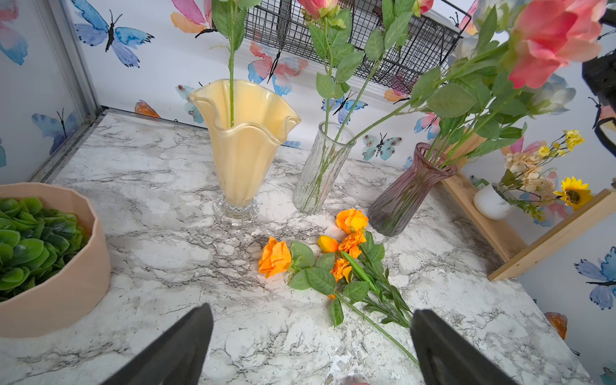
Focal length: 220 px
Is the gripper going to be short of the orange rose at x=274, y=262 even after moving 50cm in the direction it points?
Answer: nope
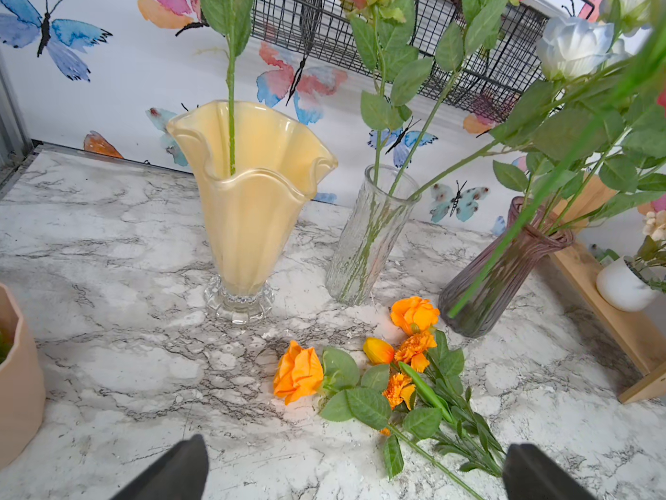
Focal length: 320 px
Is the gripper going to be short of the yellow ruffled vase even after moving 40cm in the direction it points?
Answer: nope
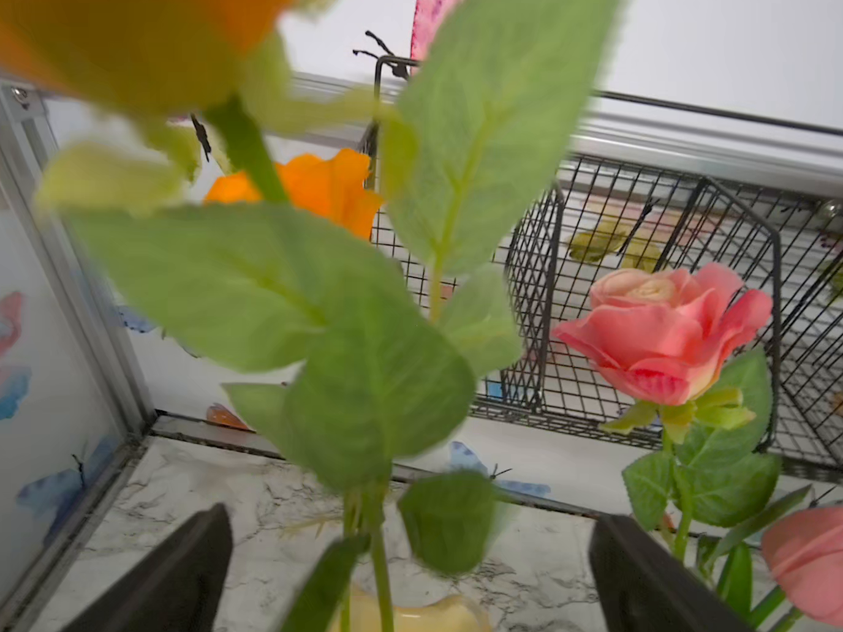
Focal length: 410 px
Is the gripper going to be short of the pink tulip bloom at x=842, y=569 even after moving 2cm in the direction it points?
Answer: yep
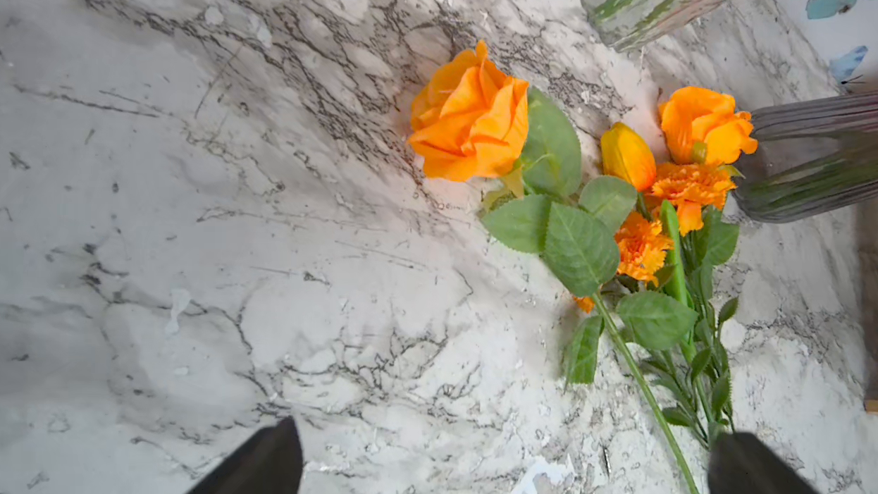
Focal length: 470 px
Is the gripper going to be short of the green stem at x=621, y=347 even after moving 30cm in the direction it points?
Answer: nope
